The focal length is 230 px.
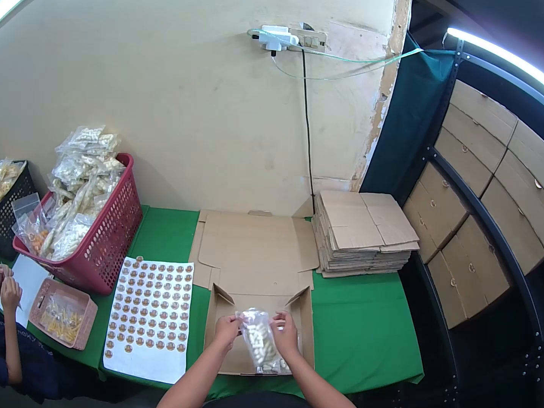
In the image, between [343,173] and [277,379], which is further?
[343,173]

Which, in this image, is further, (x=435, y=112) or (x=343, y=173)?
(x=343, y=173)

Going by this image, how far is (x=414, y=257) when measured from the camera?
33.11 inches

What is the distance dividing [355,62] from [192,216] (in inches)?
35.93

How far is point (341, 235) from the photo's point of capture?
2.649 ft

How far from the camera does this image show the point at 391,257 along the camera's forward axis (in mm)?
860

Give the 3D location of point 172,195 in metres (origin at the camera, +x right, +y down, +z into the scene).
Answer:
(-0.450, -0.037, 0.992)

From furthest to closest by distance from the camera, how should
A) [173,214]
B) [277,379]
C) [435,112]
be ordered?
1. [173,214]
2. [435,112]
3. [277,379]

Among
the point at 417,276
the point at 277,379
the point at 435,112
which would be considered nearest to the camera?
the point at 277,379

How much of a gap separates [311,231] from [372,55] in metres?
0.771

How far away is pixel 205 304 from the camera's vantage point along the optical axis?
2.402 ft

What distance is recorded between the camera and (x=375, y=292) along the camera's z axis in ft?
2.679

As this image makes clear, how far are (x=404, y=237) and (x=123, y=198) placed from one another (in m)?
1.096

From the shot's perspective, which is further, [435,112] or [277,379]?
[435,112]

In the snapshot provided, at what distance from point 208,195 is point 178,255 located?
0.293m

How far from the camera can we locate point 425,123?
70.9cm

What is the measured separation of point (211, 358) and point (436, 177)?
0.959 metres

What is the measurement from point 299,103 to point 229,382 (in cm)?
92.8

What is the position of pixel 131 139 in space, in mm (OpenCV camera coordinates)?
(-564, -262, 788)

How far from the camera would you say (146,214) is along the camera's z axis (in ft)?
3.175

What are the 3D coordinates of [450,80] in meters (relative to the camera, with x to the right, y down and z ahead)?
(0.655, -0.440, 0.566)

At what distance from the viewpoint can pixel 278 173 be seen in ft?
3.054

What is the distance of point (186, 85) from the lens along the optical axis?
26.39 inches
